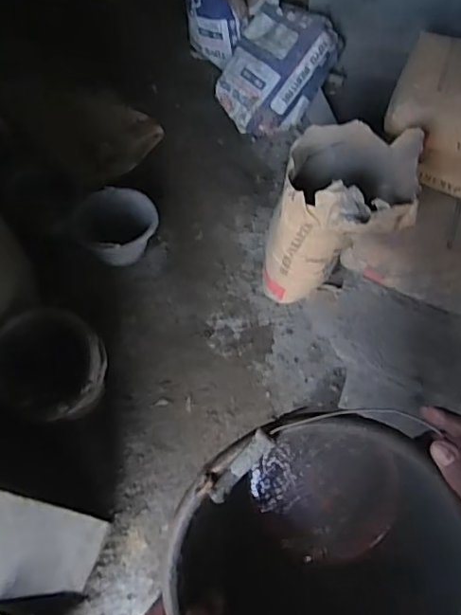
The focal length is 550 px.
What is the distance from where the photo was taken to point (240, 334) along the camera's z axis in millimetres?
1758

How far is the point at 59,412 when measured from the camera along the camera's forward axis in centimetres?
139.4

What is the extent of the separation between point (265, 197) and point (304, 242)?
2.014 feet

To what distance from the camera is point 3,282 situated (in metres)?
1.39

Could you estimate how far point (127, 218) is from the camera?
175.6cm

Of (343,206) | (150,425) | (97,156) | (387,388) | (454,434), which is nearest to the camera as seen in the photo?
(454,434)

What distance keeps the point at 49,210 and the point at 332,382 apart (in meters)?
1.06

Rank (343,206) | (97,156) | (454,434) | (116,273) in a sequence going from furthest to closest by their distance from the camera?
(97,156) > (116,273) > (343,206) > (454,434)

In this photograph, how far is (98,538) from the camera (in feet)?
4.46

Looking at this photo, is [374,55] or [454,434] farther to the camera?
[374,55]

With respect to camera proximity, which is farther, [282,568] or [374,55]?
[374,55]

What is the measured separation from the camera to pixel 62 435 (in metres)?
1.38

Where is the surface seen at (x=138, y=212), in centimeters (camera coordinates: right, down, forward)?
(-28.9, -31.1, 176.6)

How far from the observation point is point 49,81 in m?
2.11

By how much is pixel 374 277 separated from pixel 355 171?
0.33m

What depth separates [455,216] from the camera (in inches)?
64.21

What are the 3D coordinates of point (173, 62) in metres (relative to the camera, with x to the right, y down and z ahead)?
(-0.260, -1.139, 2.451)

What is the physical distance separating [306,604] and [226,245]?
1.36 meters

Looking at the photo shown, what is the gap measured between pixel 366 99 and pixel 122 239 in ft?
4.25

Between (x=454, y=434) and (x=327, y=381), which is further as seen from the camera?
(x=327, y=381)

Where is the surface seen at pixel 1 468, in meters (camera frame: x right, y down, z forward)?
(-0.491, 0.340, 1.297)

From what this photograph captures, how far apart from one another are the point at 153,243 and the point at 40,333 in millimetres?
622

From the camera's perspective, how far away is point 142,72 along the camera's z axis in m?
2.35
